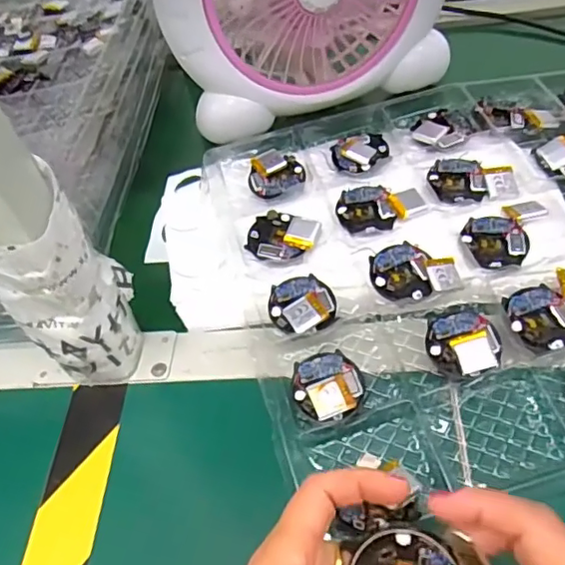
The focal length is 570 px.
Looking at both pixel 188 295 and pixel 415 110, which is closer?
pixel 188 295

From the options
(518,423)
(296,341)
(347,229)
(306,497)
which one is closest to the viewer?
(306,497)

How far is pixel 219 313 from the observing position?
395 millimetres

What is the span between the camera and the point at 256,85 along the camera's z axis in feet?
1.67

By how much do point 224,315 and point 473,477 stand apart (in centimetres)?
18.8

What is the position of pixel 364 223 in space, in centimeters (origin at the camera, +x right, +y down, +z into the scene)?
(5.8, -4.2, 39.8)

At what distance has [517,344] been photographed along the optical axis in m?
0.33

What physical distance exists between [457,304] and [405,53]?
28.4 centimetres

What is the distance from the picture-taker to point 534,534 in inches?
7.85

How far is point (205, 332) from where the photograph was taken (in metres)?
0.40

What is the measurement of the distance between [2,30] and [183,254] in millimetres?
395

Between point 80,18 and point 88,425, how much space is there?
432 mm

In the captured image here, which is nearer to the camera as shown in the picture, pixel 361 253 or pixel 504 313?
pixel 504 313

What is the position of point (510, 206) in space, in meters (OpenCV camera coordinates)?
(0.156, -0.052, 0.388)

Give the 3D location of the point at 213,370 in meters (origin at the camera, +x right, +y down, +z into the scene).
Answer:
(-0.047, 0.060, 0.387)

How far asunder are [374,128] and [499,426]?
24.7 cm

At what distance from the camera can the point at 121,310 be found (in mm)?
361

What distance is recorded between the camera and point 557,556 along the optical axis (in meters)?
0.19

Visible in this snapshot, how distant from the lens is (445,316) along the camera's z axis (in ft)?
1.14

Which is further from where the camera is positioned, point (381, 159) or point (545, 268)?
point (381, 159)

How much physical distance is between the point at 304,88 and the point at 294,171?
138 mm

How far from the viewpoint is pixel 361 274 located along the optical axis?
374mm

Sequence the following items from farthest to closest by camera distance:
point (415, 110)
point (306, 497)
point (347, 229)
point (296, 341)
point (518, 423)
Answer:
point (415, 110) > point (347, 229) > point (296, 341) > point (518, 423) > point (306, 497)
